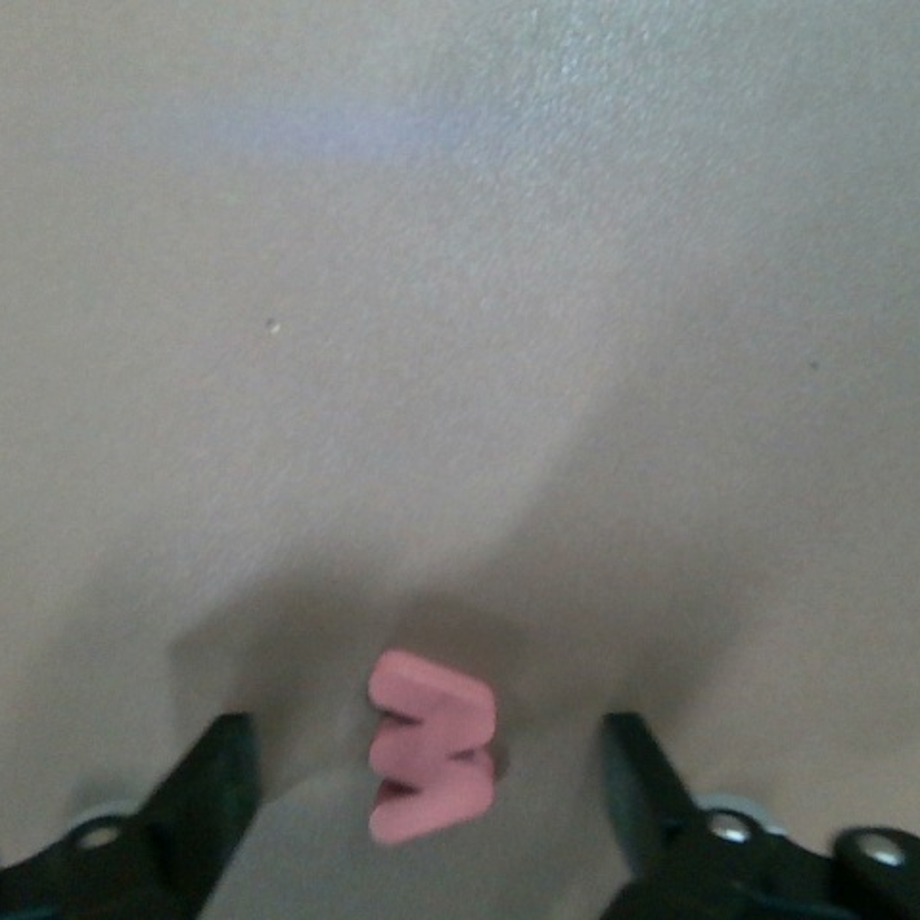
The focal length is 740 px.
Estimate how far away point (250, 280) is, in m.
0.136
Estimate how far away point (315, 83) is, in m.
0.131
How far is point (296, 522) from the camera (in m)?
0.141
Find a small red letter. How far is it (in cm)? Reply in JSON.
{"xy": [432, 748], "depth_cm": 13.8}
